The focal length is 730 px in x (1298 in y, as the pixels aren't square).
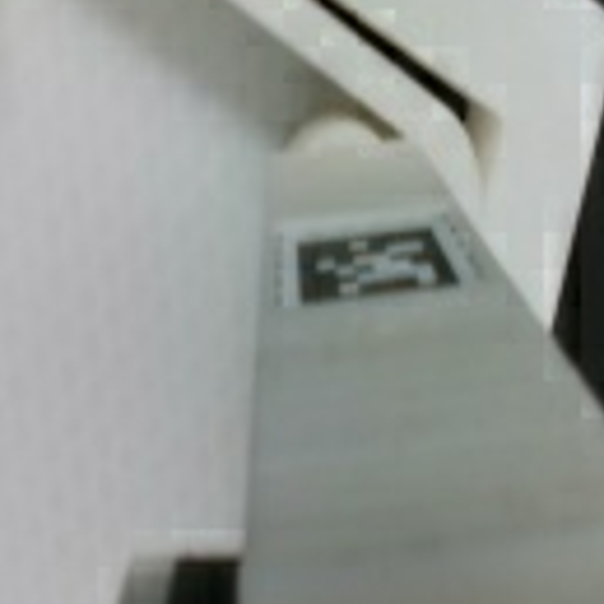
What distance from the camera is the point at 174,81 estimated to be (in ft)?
0.571

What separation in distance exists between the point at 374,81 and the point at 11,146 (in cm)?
8.5

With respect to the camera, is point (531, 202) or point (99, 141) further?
point (99, 141)

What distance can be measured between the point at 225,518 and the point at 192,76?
62mm

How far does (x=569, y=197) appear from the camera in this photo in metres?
0.154

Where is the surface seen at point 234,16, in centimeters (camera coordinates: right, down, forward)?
(-1.6, -3.8, 17.3)

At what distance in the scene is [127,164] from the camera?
6.93 inches

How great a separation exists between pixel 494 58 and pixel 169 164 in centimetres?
7.7

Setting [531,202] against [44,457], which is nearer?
[531,202]

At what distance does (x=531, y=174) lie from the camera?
0.153m

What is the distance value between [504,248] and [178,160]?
0.077 m

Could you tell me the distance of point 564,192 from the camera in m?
0.154

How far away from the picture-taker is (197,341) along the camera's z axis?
0.182m

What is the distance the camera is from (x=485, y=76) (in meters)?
0.151

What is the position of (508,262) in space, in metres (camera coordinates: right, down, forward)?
(0.045, -0.005, 0.156)

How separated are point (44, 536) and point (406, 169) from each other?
0.346 ft

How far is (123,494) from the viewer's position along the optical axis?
0.185 m

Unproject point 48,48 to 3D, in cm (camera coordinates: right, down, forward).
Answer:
(-5.8, -3.3, 17.2)

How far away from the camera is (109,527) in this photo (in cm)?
18.6

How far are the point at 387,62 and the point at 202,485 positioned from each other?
0.076 m

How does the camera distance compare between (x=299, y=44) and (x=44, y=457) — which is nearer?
(x=299, y=44)
